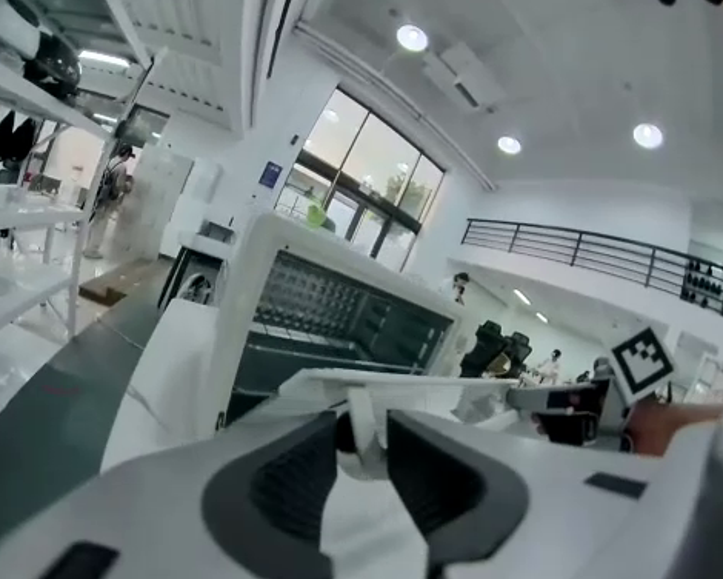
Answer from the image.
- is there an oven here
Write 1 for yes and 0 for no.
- 1
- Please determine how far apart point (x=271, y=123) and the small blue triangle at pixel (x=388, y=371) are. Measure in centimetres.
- Not found.
